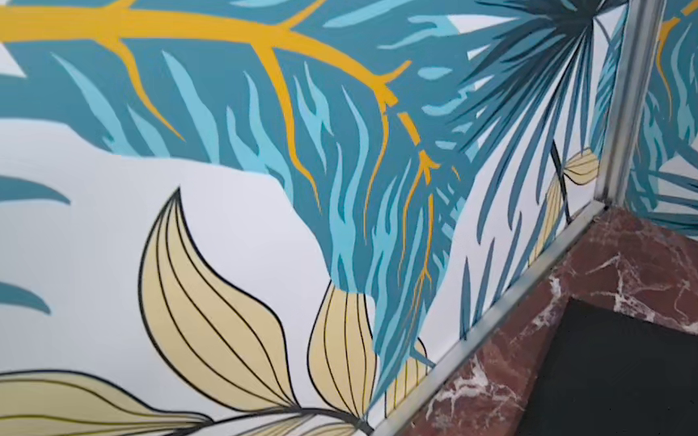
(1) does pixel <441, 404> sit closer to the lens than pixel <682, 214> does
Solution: yes
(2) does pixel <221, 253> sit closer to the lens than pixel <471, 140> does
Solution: yes
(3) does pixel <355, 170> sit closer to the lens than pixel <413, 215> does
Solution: yes
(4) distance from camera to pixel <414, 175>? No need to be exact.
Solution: 51 cm
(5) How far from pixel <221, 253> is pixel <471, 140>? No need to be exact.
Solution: 29 cm
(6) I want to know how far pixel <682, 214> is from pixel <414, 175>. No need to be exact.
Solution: 52 cm
